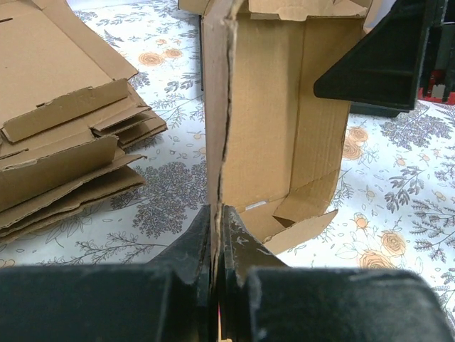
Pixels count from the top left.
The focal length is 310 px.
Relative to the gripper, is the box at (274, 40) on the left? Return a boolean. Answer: false
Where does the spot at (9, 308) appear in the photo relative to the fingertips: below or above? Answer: below
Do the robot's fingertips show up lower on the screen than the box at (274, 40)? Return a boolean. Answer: true
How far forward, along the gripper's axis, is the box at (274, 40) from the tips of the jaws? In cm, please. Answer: 14.2 centimeters
